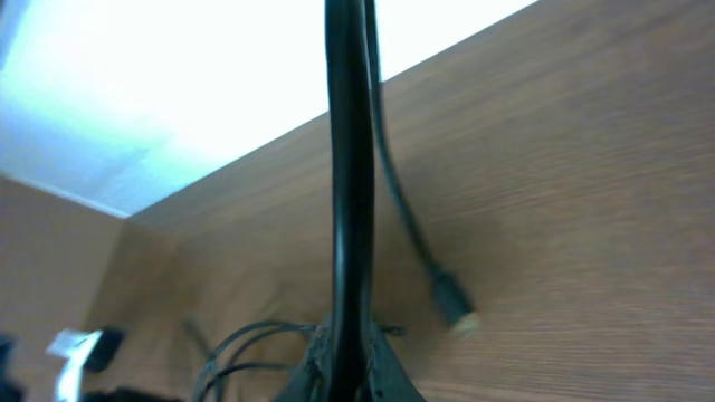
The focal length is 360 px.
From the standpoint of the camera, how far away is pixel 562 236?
289 mm

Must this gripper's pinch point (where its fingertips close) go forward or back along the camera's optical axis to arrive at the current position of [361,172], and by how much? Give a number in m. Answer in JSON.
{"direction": "back", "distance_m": 0.035}

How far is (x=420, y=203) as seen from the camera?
1.294 ft

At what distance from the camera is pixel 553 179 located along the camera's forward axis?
31.3 centimetres

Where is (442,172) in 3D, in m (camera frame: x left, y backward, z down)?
(-0.096, -0.393, -0.030)

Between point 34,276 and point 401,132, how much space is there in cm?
94.6

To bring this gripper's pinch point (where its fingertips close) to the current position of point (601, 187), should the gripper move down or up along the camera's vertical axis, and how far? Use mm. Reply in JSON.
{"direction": "up", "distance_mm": 45}

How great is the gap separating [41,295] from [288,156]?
29.18 inches

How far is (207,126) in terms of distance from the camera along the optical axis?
66.0 cm

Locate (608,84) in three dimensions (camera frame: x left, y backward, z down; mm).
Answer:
(-226, -319, -103)

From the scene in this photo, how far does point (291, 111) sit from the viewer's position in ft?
1.989

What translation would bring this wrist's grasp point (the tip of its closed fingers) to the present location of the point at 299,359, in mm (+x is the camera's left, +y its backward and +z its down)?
(61, -312, 145)

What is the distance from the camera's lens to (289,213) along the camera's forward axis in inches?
21.30

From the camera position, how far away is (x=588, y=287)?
0.862 ft

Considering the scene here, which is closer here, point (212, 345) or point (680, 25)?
point (680, 25)

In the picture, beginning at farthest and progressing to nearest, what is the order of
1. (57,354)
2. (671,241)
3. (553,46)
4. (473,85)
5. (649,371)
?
(57,354) → (473,85) → (553,46) → (671,241) → (649,371)

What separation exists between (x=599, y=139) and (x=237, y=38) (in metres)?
0.446

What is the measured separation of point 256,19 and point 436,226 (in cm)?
34.9

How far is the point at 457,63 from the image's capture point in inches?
17.75

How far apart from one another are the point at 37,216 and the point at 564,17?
1.143 m

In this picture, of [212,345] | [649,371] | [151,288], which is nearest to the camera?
[649,371]

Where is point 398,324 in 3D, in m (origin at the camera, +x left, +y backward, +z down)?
(-0.042, -0.348, 0.120)

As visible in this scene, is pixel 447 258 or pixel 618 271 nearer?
pixel 618 271

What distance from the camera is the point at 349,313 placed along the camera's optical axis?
0.062 metres

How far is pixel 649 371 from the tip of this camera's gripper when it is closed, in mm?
236

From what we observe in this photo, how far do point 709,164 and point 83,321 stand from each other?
3.869 feet

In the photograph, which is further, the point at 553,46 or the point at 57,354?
the point at 57,354
